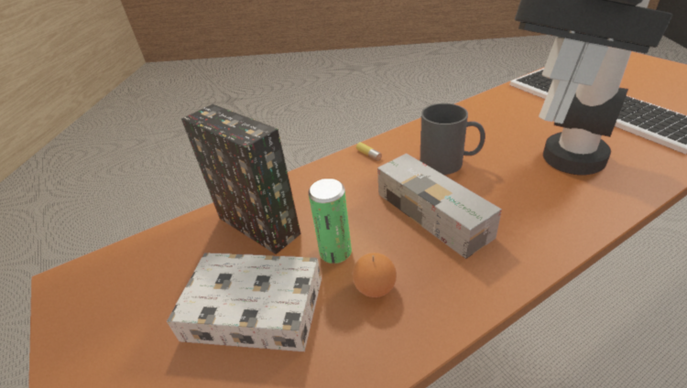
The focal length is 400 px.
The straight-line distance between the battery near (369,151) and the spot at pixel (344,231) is 11.8 inches.
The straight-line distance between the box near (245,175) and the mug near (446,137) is 14.9 inches.
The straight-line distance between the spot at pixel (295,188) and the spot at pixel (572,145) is 21.1 inches.
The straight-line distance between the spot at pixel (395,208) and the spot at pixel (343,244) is 6.3 inches.
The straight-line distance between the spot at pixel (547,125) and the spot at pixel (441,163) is 12.3 inches.
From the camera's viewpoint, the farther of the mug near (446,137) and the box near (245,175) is the mug.
